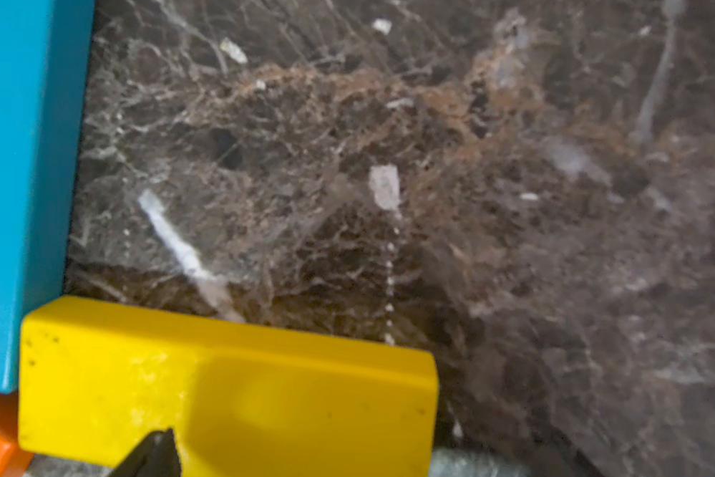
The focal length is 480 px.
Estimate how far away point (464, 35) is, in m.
0.10
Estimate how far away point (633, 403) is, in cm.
11.0
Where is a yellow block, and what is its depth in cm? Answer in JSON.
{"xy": [300, 417], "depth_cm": 10.0}
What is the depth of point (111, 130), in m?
0.11
